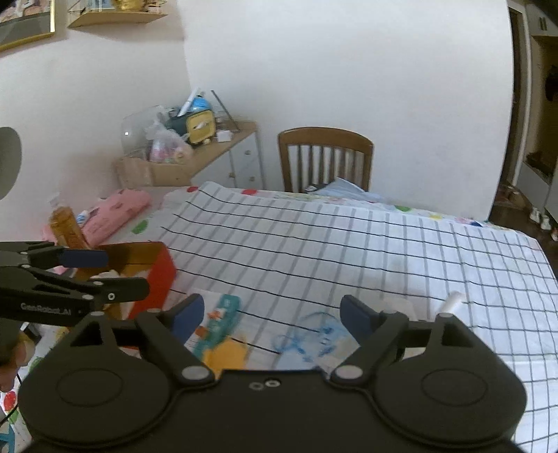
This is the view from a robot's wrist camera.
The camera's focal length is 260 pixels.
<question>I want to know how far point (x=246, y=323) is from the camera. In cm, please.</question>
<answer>35.7 centimetres</answer>
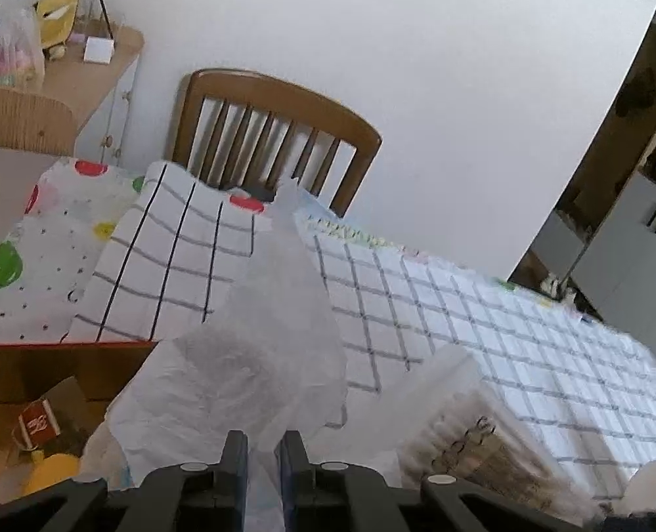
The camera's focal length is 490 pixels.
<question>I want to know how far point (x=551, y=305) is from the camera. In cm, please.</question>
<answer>72.9 centimetres</answer>
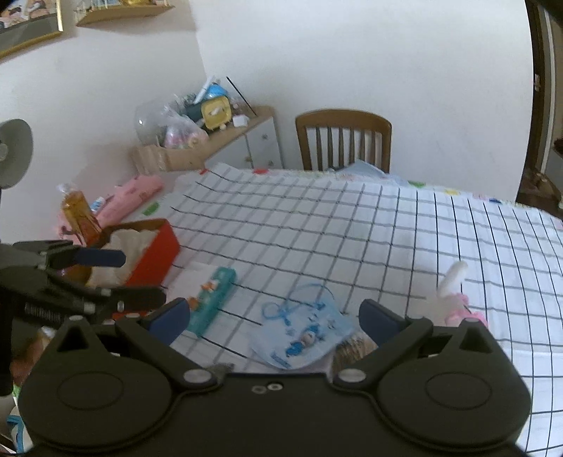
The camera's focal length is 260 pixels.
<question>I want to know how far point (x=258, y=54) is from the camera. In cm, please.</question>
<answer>102.4 centimetres</answer>
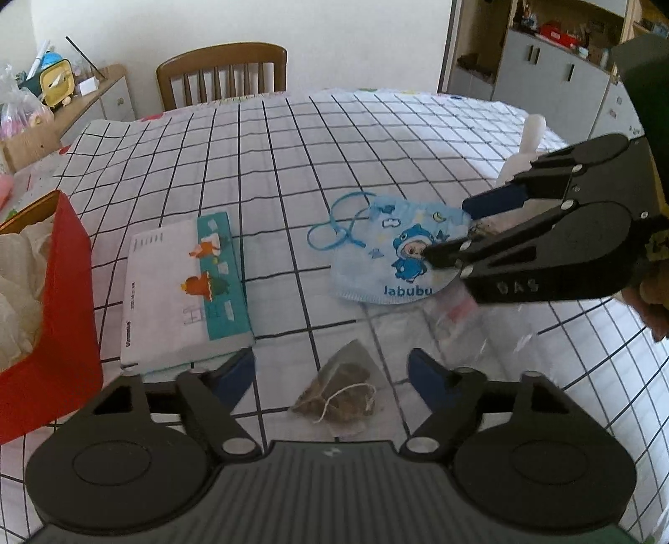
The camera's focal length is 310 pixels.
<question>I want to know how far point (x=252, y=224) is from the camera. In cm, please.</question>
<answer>25.7 centimetres</answer>
